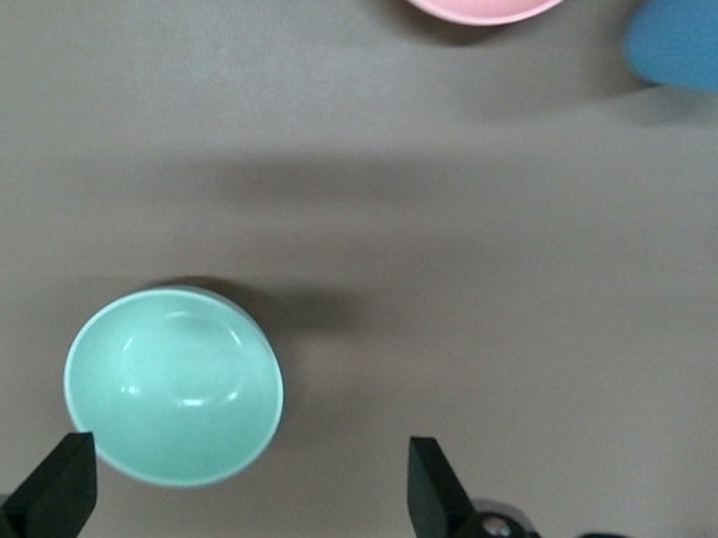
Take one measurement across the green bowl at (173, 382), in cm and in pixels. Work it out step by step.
Physical size ≈ 12.9 cm
Edge pixels: (173, 287), (173, 486)
Apparent size = 486 − 287 = 199 px
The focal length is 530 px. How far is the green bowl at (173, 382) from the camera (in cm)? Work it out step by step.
Distance from the camera = focal length × physical size / apparent size = 530 × 12.9 / 199 = 34.4 cm
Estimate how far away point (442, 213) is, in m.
0.345
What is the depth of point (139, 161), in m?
0.338
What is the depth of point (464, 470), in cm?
39.6
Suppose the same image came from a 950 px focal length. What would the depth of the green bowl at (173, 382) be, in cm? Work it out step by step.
Distance from the camera = focal length × physical size / apparent size = 950 × 12.9 / 199 = 61.6 cm
